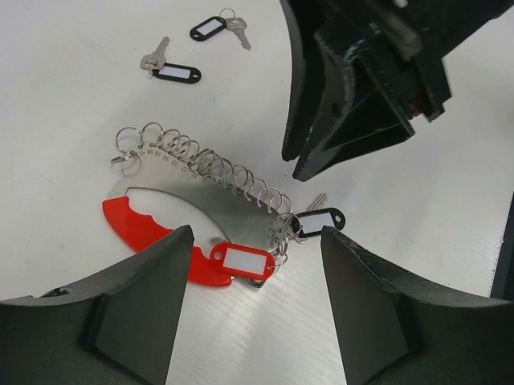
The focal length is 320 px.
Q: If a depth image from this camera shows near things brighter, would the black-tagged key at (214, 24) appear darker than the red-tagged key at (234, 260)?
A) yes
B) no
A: A
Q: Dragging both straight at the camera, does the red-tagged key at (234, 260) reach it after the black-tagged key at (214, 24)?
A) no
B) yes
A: A
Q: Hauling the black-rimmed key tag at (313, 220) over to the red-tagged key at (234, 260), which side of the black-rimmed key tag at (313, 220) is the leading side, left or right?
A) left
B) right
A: A
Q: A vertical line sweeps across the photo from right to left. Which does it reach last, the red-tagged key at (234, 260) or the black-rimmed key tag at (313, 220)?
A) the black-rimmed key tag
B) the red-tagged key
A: B
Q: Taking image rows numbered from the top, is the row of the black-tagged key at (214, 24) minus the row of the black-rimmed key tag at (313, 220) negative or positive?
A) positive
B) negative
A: B
